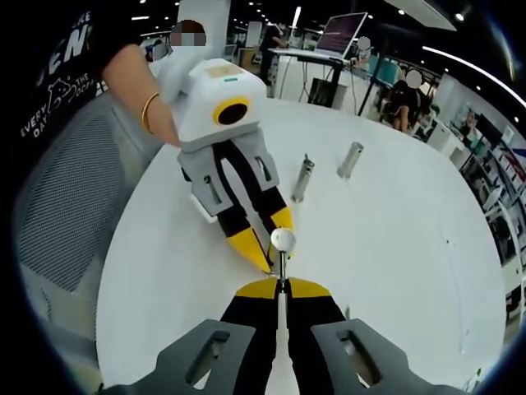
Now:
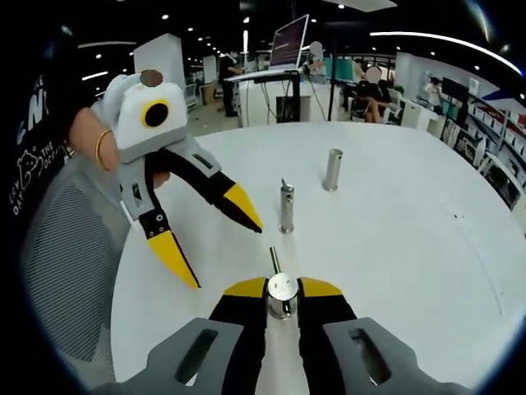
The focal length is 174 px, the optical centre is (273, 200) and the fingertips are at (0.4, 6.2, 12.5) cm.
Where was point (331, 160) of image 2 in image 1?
[351, 151]
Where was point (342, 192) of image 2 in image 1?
[353, 183]
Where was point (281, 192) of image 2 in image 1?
[303, 164]
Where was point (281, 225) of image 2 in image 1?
[293, 194]
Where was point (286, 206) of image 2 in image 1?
[303, 177]
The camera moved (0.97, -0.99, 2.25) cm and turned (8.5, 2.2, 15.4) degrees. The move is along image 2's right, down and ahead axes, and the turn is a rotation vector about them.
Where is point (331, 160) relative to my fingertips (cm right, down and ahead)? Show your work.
Same point in image 1: (351, 151)
Lens distortion: small
Without the rotation = (351, 151) rotated by (-8.5, -2.2, -15.4) degrees = (329, 161)
Disparity in x = 329 - 331 = -2 px, too small to triangulate
Depth by eye ≈ 23.2 cm
Right of the camera ≈ 8.1 cm
Down from the camera ≈ -5.7 cm
From the fingertips = (right, down, depth) - fingertips = (8.1, -5.7, 23.2) - (0.4, 6.2, 12.5) = (7.7, -11.9, 10.7) cm
Between the fingers? no
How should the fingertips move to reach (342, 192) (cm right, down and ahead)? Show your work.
Same point in image 1: (353, 183)
Lens distortion: small
Without the rotation = (353, 183) rotated by (-8.5, -2.2, -15.4) degrees = (340, 189)
Disparity in y = 189 - 192 = -3 px, too small to triangulate
Depth by eye ≈ 26.0 cm
Right of the camera ≈ 10.8 cm
Down from the camera ≈ -1.4 cm
From the fingertips = (right, down, depth) - fingertips = (10.8, -1.4, 26.0) - (0.4, 6.2, 12.5) = (10.4, -7.6, 13.5) cm
Between the fingers? no
